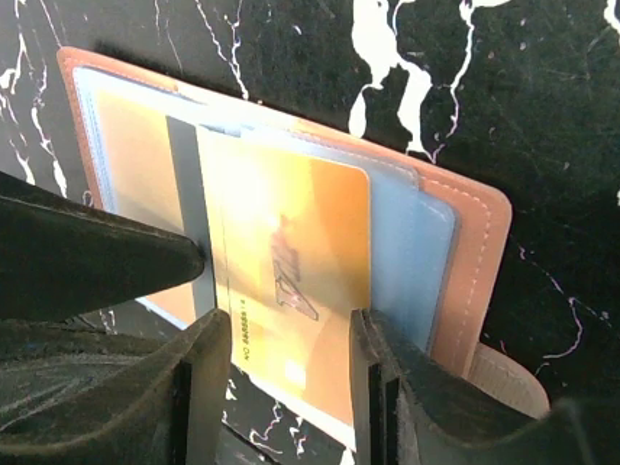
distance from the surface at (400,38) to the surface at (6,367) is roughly 10.8 cm
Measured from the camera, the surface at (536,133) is 10.7 cm away.
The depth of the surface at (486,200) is 11.7 cm.
